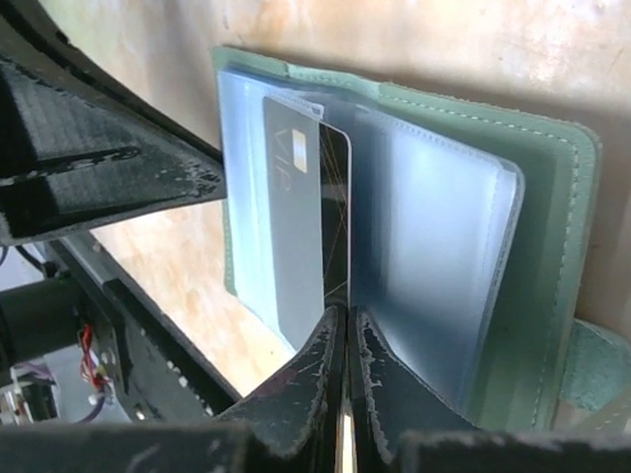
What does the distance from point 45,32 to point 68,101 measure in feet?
0.11

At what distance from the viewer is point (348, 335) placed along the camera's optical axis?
12.3cm

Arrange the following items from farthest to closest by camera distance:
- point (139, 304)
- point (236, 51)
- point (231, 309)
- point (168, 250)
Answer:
point (139, 304)
point (168, 250)
point (231, 309)
point (236, 51)

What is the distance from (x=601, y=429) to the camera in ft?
0.38

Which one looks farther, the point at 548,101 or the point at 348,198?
the point at 348,198

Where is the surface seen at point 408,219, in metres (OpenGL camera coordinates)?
(0.023, 0.004, -0.135)

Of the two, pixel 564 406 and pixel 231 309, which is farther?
pixel 231 309

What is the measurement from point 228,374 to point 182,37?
16.5 cm

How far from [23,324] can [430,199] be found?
427 millimetres

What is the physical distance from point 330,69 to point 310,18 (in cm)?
1.7

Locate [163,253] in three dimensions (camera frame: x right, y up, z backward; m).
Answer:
(-0.086, -0.010, -0.324)

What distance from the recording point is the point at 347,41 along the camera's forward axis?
0.508 feet

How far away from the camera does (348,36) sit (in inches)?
6.06

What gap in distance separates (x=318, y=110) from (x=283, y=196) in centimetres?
3.1

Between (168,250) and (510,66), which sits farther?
(168,250)

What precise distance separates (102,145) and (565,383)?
16.7cm

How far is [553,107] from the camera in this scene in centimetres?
10.9

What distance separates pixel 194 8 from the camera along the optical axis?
0.731ft

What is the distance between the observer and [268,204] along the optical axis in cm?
17.1

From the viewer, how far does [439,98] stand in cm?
12.8

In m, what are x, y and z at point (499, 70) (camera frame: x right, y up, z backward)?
(0.040, 0.036, -0.118)

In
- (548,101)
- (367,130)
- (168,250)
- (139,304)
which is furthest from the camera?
(139,304)

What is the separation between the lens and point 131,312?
1.360ft
